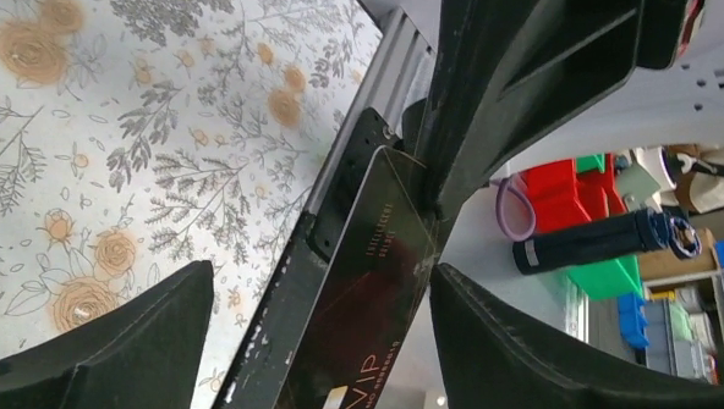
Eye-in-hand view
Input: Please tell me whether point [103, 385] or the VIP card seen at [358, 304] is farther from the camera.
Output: VIP card seen at [358, 304]
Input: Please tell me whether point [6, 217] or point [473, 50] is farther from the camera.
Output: point [6, 217]
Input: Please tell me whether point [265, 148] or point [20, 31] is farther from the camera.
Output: point [265, 148]
